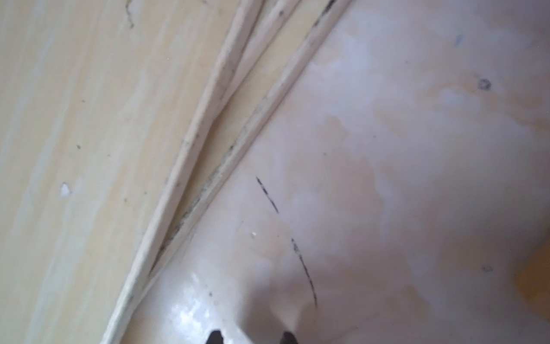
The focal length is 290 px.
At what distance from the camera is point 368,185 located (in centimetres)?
9.7

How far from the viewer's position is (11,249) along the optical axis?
0.348 feet

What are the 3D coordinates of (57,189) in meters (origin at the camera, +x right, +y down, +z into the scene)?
(-0.083, 0.006, 0.102)

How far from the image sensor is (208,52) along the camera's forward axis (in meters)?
0.092

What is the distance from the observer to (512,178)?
0.301ft

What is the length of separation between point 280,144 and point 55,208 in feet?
0.291

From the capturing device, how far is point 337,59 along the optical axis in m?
0.100

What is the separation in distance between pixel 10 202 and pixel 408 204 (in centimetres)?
14.9

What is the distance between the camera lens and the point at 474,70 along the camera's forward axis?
0.094 m

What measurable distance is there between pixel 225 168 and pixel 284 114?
0.089ft

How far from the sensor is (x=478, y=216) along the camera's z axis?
0.093 meters

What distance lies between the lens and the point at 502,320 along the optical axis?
0.298ft

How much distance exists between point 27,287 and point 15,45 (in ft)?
0.296

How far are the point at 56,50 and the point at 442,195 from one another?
0.143m

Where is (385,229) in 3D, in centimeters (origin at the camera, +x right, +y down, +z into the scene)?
(3.5, 1.7, 9.6)

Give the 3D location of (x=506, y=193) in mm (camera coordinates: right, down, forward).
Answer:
(66, 6, 92)

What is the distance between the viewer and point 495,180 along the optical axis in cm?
9.2

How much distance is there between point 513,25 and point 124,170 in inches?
4.98
